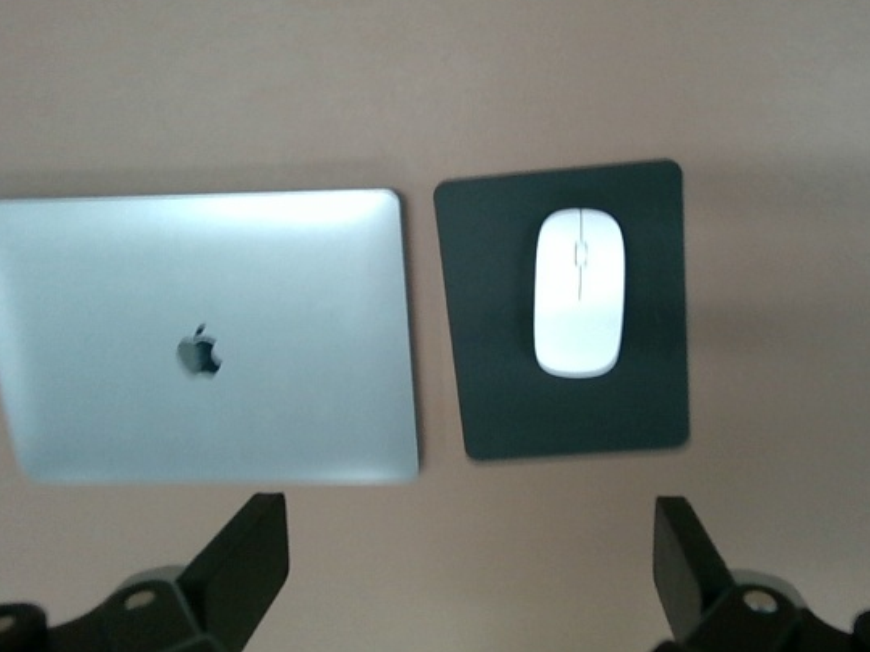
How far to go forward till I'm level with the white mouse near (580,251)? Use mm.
242 millimeters
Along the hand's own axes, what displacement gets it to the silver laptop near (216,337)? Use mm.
Left by 196 millimeters, up by 6 millimeters, forward by 274 millimeters
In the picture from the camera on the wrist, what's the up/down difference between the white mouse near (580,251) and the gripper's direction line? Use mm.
Up by 67 millimeters
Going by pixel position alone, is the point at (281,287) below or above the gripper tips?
Above
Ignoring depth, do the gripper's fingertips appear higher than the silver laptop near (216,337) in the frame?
No
